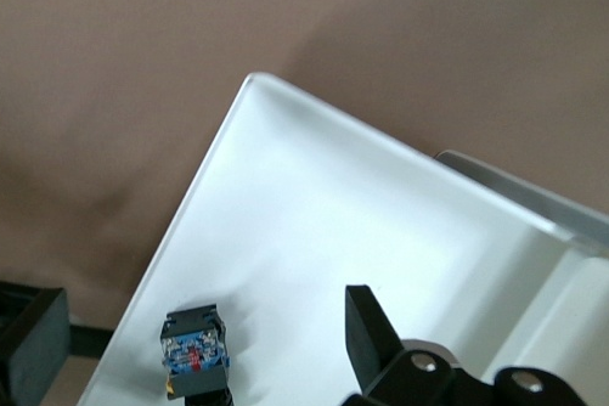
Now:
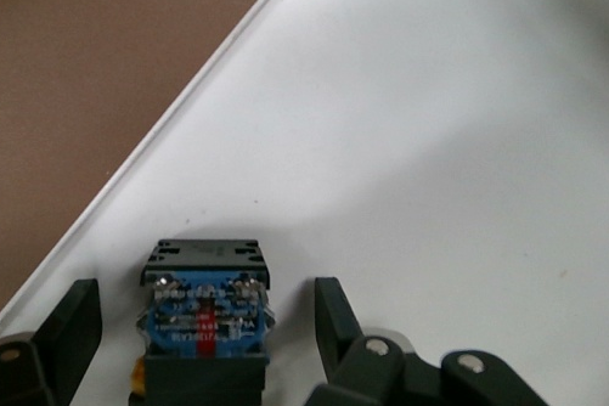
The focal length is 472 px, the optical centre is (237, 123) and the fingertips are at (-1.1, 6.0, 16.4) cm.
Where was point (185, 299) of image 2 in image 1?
[181, 348]
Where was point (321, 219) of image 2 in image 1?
[245, 289]
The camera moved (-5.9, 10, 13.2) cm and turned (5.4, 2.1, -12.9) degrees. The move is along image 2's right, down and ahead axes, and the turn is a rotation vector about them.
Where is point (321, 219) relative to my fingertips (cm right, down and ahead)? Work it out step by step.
In image 1: (245, 289)
Lens distortion: small
Corrected for the turn = (245, 289) rotated by (-5.4, -2.1, 12.9) degrees = (184, 336)
Shift in x = 184 − 321 = -137 px
Pixels from centre = 184 − 237 = -53 px
Depth = (focal length × move right − pixels from centre × move ahead) ÷ shift = (472 × (-5.9) − (-53) × 13.2) ÷ (-137) = (-2784.8 − (-699.6)) ÷ (-137) = -2085.2 ÷ (-137) = 15.2 cm
Right of the camera = (x − centre x) × depth ÷ focal length = (321 − 237) × 15.2 ÷ 472 = 2.7 cm
Down from the camera = (y − centre y) × depth ÷ focal length = (219 − 123) × 15.2 ÷ 472 = 3.1 cm
From the fingertips = (right, down, depth) − fingertips = (2.7, 3.1, 15.2) − (-1.1, 6.0, 16.4) = (3.8, -2.9, -1.2) cm
Would the fingertips close on that exact spot? no
